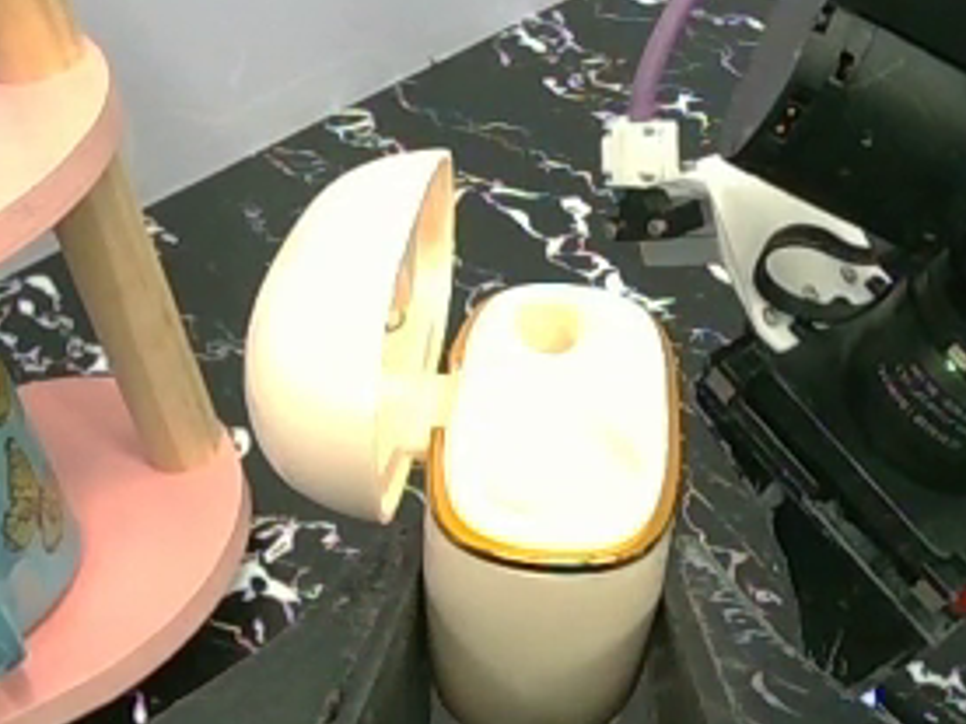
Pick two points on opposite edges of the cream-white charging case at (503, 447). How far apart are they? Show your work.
Physical size ≈ 5.3 cm
Opposite edges: (318, 193), (646, 643)
Size in the image = sqrt((646 - 318)^2 + (643 - 193)^2) = 557 px
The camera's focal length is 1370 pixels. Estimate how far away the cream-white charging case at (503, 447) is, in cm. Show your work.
Depth = focal length * physical size / size in the image = 1370 * 5.3 / 557 = 13.0 cm
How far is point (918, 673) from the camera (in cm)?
45.3
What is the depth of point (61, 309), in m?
0.669
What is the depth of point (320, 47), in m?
0.771
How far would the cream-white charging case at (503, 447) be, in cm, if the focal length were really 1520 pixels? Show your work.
Depth = focal length * physical size / size in the image = 1520 * 5.3 / 557 = 14.5 cm
